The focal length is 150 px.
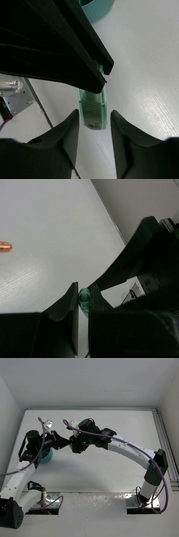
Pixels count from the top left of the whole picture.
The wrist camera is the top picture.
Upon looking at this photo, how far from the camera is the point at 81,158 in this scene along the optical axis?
1.244ft

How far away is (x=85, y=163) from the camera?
1.236 feet

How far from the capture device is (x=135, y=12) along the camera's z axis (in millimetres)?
337

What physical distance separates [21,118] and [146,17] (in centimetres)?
42.0

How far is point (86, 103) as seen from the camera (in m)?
0.135

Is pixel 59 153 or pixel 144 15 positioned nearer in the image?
pixel 59 153

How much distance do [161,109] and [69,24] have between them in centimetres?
30.3

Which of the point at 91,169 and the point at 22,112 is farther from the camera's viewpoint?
the point at 22,112

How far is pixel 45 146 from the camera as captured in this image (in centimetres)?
6.1

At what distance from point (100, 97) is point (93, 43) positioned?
52 mm

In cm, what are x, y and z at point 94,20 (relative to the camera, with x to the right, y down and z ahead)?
(1.3, -16.1, 34.0)

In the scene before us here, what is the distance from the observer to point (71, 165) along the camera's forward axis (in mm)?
96

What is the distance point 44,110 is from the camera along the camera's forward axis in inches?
16.10

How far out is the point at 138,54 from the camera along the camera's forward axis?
33.6 cm

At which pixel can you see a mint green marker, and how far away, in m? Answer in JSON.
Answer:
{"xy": [93, 108], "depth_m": 0.136}

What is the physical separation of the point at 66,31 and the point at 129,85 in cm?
28.3

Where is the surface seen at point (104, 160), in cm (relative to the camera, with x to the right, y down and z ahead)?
(3.9, 17.8, 36.2)

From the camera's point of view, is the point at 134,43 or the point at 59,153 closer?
the point at 59,153
